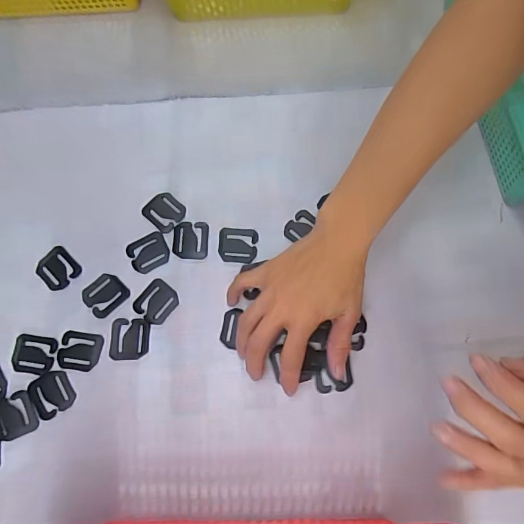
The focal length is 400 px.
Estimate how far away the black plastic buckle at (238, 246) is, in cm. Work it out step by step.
Endpoints: (218, 246), (257, 246)
True span ~ 3.9 cm
Span in pixels = 257 - 218 = 39 px
Depth = focal length * true span / span in pixels = 400 * 3.9 / 39 = 40.0 cm
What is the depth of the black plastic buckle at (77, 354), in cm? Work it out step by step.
Endpoints: (57, 351), (101, 351)
True span ~ 4.2 cm
Span in pixels = 101 - 57 = 44 px
Depth = focal length * true span / span in pixels = 400 * 4.2 / 44 = 38.2 cm
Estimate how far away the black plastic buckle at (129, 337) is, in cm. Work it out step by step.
Endpoints: (125, 318), (125, 361)
True span ~ 4.0 cm
Span in pixels = 361 - 318 = 43 px
Depth = focal length * true span / span in pixels = 400 * 4.0 / 43 = 37.2 cm
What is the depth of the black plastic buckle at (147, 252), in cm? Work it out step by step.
Endpoints: (131, 263), (168, 245)
True span ~ 4.1 cm
Span in pixels = sqrt((168 - 131)**2 + (263 - 245)**2) = 41 px
Depth = focal length * true span / span in pixels = 400 * 4.1 / 41 = 40.0 cm
